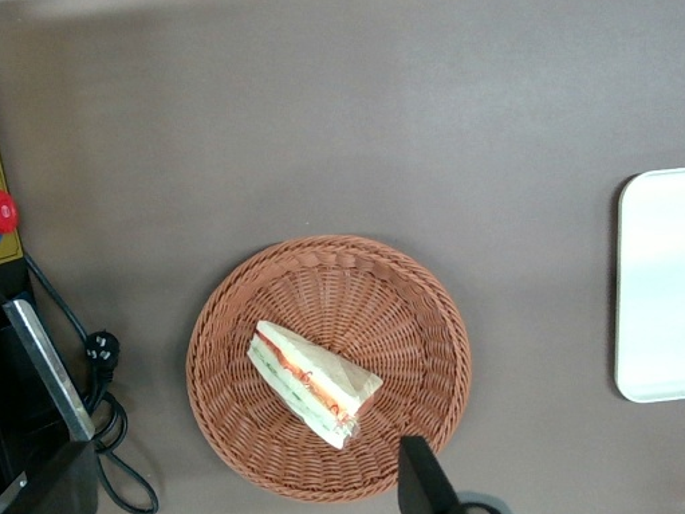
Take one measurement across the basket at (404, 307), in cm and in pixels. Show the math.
Actual size ~ 29.5 cm
Edges: (218, 455), (436, 279)
Apparent size = sqrt((436 - 218)**2 + (455 - 279)**2) = 280 px
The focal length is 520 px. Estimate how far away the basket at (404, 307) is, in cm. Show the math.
Depth = focal length * actual size / apparent size = 520 * 29.5 / 280 = 54.8 cm
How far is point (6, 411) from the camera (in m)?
0.476
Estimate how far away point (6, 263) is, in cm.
51.1
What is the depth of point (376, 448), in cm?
58.8
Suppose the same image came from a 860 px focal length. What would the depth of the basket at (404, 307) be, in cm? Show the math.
Depth = focal length * actual size / apparent size = 860 * 29.5 / 280 = 90.6 cm
